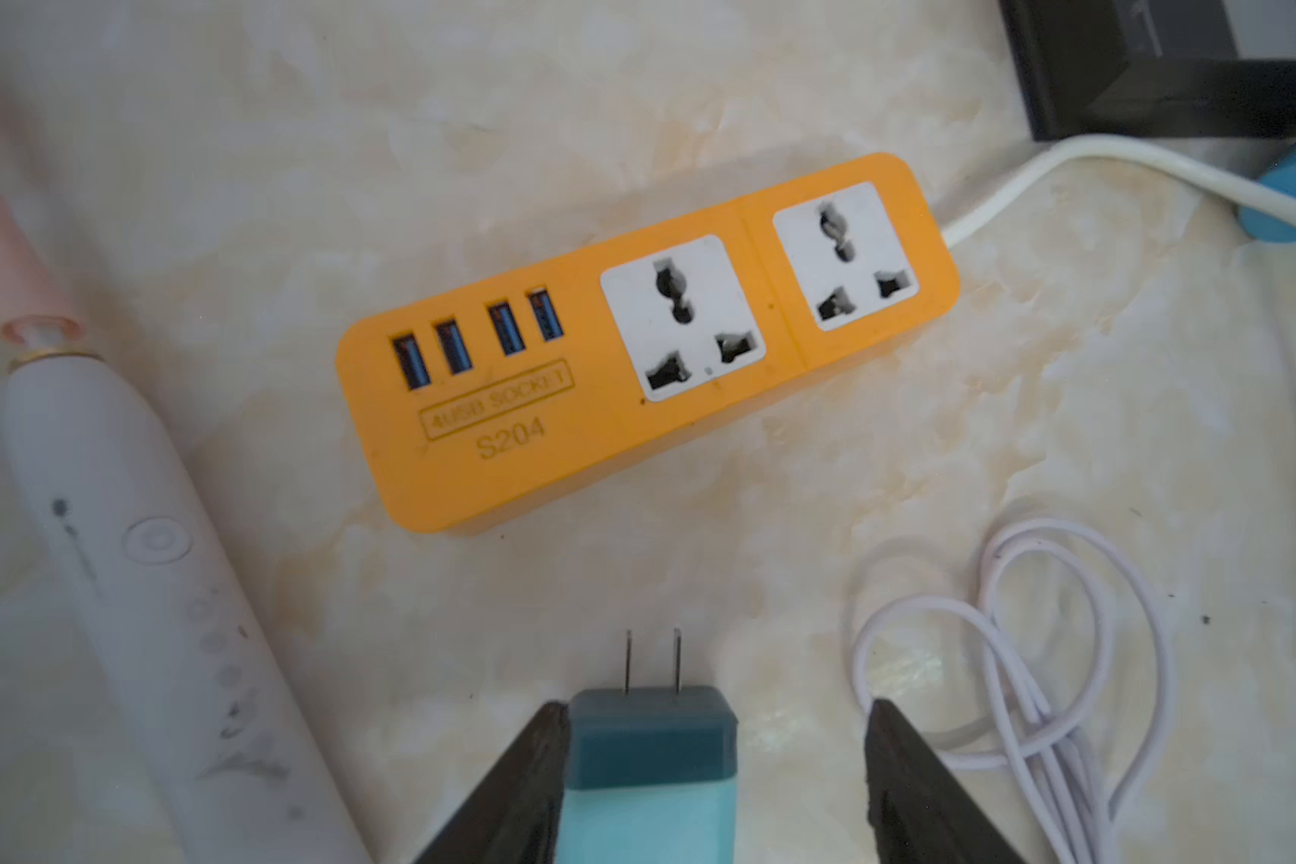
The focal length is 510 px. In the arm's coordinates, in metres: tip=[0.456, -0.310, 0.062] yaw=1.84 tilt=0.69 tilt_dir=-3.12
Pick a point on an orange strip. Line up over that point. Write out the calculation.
Orange strip: pixel (631, 339)
Spot straight below the gripper: (693, 684)
Offset right in the image ≈ -0.018 m
Offset up in the image ≈ 0.078 m
Image right, in the arm's axes = (cos(yaw), sin(yaw)) = (cos(1.84), sin(1.84)) = (-0.266, 0.964)
Image up, in the arm's axes = (-sin(yaw), cos(yaw)) = (-0.964, -0.266)
Move = offset right × image right + offset up × image up = -0.018 × (-0.266, 0.964) + 0.078 × (-0.964, -0.266) = (-0.070, -0.038) m
New position = tip + move = (0.456, -0.310) + (-0.070, -0.038) = (0.386, -0.348) m
Length of the move = √((-0.070)² + (-0.038)²) = 0.080 m
Already lined up (within 0.02 m)? 0.080 ≥ 0.02, so no
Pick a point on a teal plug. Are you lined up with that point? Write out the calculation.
Teal plug: pixel (650, 779)
Spot straight below the gripper: (693, 684)
Offset right in the image ≈ -0.011 m
Offset up in the image ≈ -0.014 m
Image right, in the arm's axes = (cos(yaw), sin(yaw)) = (cos(1.84), sin(1.84)) = (-0.266, 0.964)
Image up, in the arm's axes = (-sin(yaw), cos(yaw)) = (-0.964, -0.266)
Move = offset right × image right + offset up × image up = -0.011 × (-0.266, 0.964) + (-0.014) × (-0.964, -0.266) = (0.016, -0.007) m
New position = tip + move = (0.456, -0.310) + (0.016, -0.007) = (0.472, -0.317) m
Length of the move = √(0.016² + (-0.007)²) = 0.017 m
Lined up (within 0.02 m)? 0.017 < 0.02, so yes
